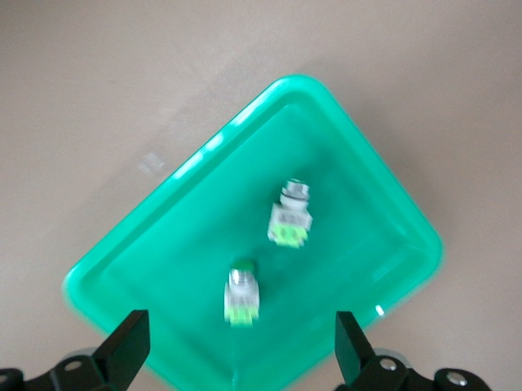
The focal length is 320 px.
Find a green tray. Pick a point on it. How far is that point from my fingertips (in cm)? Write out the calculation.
Where the fingertips would meet: at (243, 318), depth ≈ 16.4 cm
Green tray: at (372, 248), depth ≈ 36.9 cm
Ahead = object depth - fingertip depth = 36.9 - 16.4 = 20.5 cm
Right of the fingertips ≈ 13.8 cm
Down from the fingertips ≈ -0.4 cm
Distance = √(ahead² + right² + down²) = √(20.5² + 13.8² + (-0.4)²) = 24.7 cm
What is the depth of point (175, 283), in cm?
36.8
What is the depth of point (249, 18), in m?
0.298
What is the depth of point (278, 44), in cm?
30.7
